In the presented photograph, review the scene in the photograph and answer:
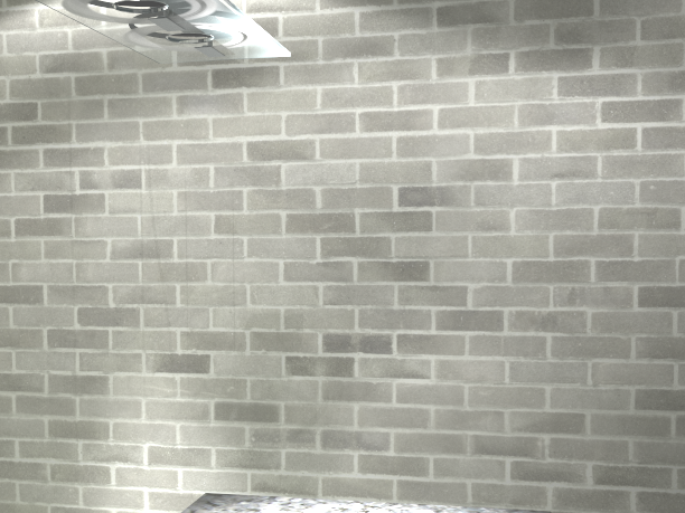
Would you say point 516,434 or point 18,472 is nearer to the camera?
point 516,434

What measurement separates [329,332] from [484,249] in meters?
0.62

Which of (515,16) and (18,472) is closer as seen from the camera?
(515,16)

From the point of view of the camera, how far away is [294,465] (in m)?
3.61

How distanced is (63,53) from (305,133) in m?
0.99

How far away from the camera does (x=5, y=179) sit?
379 cm

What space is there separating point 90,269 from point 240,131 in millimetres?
783

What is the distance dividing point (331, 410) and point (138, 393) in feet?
2.46

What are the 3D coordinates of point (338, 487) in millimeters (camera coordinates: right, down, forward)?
(-14, 845, 3586)

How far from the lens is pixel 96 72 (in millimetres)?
3720

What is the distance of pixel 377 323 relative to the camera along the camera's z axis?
355 cm

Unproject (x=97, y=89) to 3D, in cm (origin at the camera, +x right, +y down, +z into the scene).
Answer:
(-92, -63, 372)

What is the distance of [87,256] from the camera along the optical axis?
3735 mm

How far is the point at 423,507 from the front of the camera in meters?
2.49

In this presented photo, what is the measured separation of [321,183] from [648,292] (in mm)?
1173

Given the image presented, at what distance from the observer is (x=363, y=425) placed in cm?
357

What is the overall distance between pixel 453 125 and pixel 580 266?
2.12 feet

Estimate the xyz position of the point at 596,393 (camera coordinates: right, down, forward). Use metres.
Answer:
(0.86, 0.47, 3.43)

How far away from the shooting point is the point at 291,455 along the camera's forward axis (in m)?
3.61

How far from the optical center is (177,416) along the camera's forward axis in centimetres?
368

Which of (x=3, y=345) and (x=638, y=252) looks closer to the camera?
(x=638, y=252)
